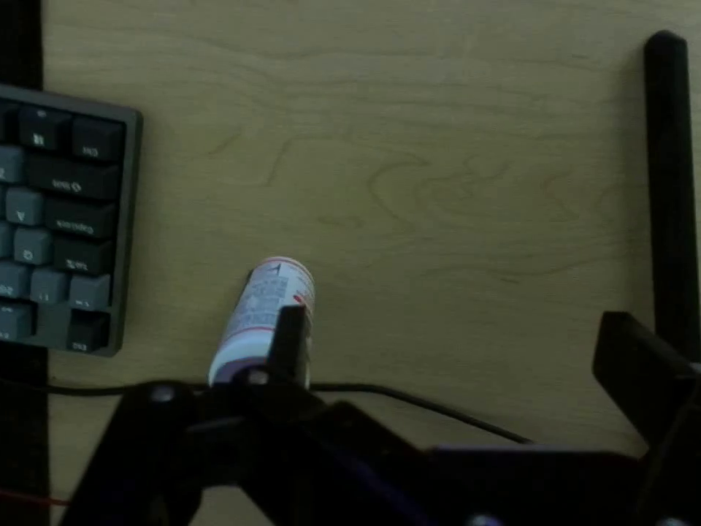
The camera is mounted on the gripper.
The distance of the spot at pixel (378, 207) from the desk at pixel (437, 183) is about 3.6 centimeters.
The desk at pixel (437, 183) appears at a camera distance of 30.4 centimeters.
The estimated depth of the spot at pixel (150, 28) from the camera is 27.3 centimeters.
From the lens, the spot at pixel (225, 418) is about 11.1 centimeters away.
